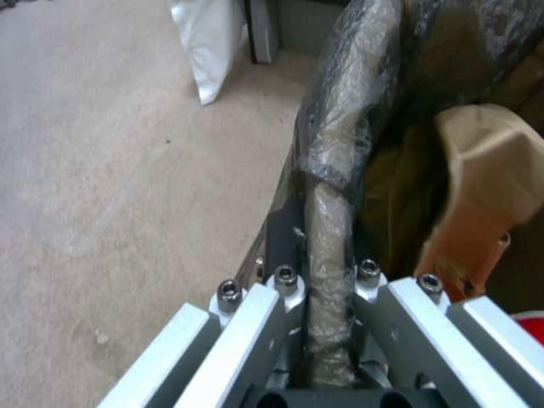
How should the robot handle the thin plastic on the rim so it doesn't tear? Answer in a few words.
Grip gently, avoid sharp pulls
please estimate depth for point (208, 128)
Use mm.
Approx. 774 mm
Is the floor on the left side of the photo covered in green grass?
No, the floor there is a plain beige-grey surface.
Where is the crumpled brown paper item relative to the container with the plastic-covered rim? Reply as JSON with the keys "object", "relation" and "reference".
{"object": "crumpled brown paper item", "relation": "in", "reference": "container with the plastic-covered rim"}
